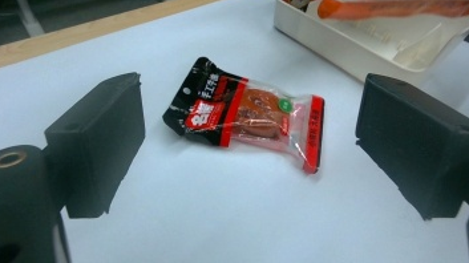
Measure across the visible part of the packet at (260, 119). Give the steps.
True size ≈ 15.3 cm
Edges: (177, 91), (320, 140)
Size in the image = √((320 - 177)² + (140 - 91)²) = 151 px
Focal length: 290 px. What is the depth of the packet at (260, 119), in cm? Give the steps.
Depth = focal length × true size / size in the image = 290 × 15.3 / 151 = 29.4 cm
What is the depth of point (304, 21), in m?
0.389
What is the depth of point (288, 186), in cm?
25.6
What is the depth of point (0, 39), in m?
1.400
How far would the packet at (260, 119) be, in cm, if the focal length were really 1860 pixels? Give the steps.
Depth = focal length × true size / size in the image = 1860 × 15.3 / 151 = 188.5 cm
